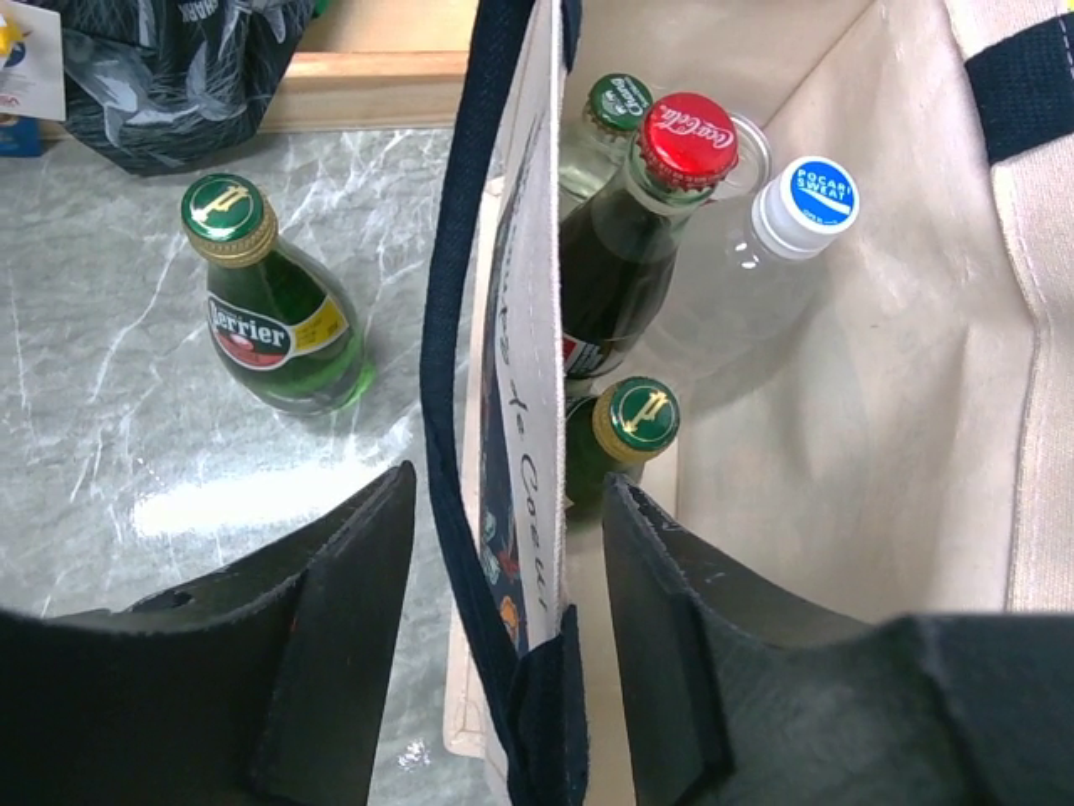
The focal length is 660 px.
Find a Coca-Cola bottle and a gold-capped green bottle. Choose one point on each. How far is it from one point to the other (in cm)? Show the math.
Coca-Cola bottle: pixel (621, 239), depth ≈ 21.3 cm
Gold-capped green bottle: pixel (286, 334), depth ≈ 26.8 cm
Gap in the image plane ≈ 13.2 cm
Depth gap = 26.8 - 21.3 = 5.5 cm
Straight-line distance = √(gap in the image plane² + depth gap²) = √(13.2² + 5.5²) = 14.3 cm
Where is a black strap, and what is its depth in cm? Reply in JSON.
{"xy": [1019, 76], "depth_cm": 20.2}
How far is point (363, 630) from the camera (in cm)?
10.6
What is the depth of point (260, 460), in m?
0.371
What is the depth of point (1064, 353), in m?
0.194
